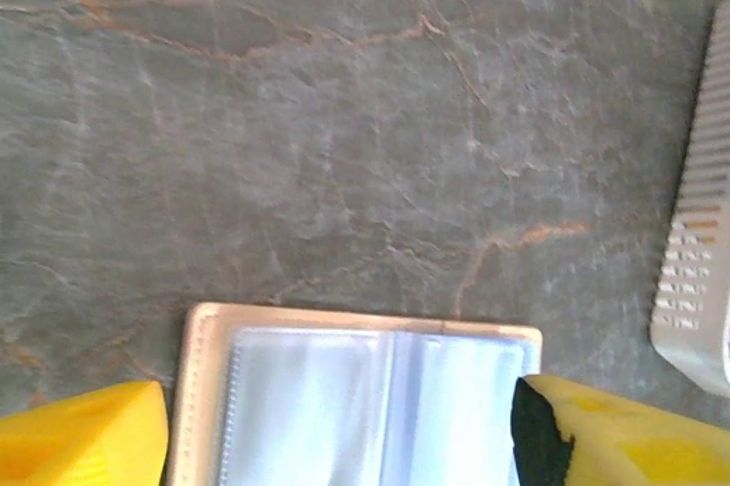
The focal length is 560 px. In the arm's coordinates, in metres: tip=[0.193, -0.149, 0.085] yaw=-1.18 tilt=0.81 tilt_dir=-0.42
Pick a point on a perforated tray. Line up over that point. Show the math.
Perforated tray: pixel (716, 243)
Going straight down, the gripper lands at: (179, 346)
Error right in the image ≈ 0.279 m
Error up in the image ≈ 0.023 m
Image right, in the arm's axes = (cos(yaw), sin(yaw)) = (cos(-1.18), sin(-1.18)) = (0.381, -0.925)
Image up, in the arm's axes = (-sin(yaw), cos(yaw)) = (0.925, 0.381)
Move = error right · image right + error up · image up = 0.279 · (0.381, -0.925) + 0.023 · (0.925, 0.381) = (0.128, -0.249) m
Goal = tip + move = (0.193, -0.149) + (0.128, -0.249) = (0.321, -0.398) m
Length of the move = √(0.128² + (-0.249)²) = 0.280 m
Lined up before moving (within 0.02 m)? 0.280 ≥ 0.02, so no
